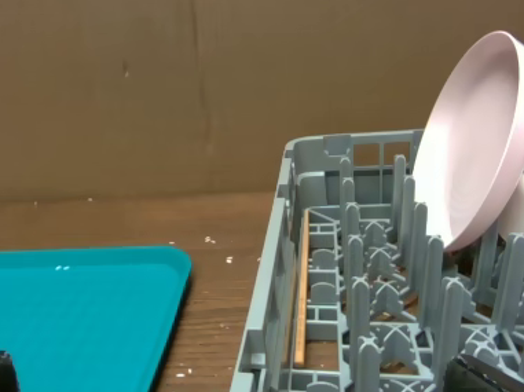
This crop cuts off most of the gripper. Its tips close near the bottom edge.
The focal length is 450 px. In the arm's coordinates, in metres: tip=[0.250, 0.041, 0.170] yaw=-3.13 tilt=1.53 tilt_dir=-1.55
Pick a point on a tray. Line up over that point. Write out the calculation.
Tray: at (69, 307)
Going straight down, the gripper lands: below the image
Gap right in the image: about -0.182 m
Gap up in the image: about 0.277 m
Image right, in the arm's axes = (cos(yaw), sin(yaw)) = (cos(-3.13), sin(-3.13)) = (-1.000, -0.012)
Image up, in the arm's axes = (-sin(yaw), cos(yaw)) = (0.012, -1.000)
Move = gap right * image right + gap up * image up = -0.182 * (-1.000, -0.012) + 0.277 * (0.012, -1.000) = (0.185, -0.275) m
Goal = tip + move = (0.250, 0.041) + (0.185, -0.275) = (0.435, -0.234) m
Distance to move = sqrt(0.185^2 + (-0.275)^2) = 0.331 m
Lined up before the move (within 0.02 m)? 0.331 >= 0.02, so no
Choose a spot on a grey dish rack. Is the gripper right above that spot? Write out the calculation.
Grey dish rack: at (502, 312)
Going straight down, the gripper lands: below the image
Gap right in the image: about 0.176 m
Gap up in the image: about 0.182 m
Image right, in the arm's axes = (cos(yaw), sin(yaw)) = (cos(-3.13), sin(-3.13)) = (-1.000, -0.012)
Image up, in the arm's axes = (-sin(yaw), cos(yaw)) = (0.012, -1.000)
Move = gap right * image right + gap up * image up = 0.176 * (-1.000, -0.012) + 0.182 * (0.012, -1.000) = (-0.174, -0.184) m
Goal = tip + move = (0.250, 0.041) + (-0.174, -0.184) = (0.076, -0.143) m
Distance to move = sqrt((-0.174)^2 + (-0.184)^2) = 0.253 m
Lined up (within 0.02 m)? 0.253 >= 0.02, so no
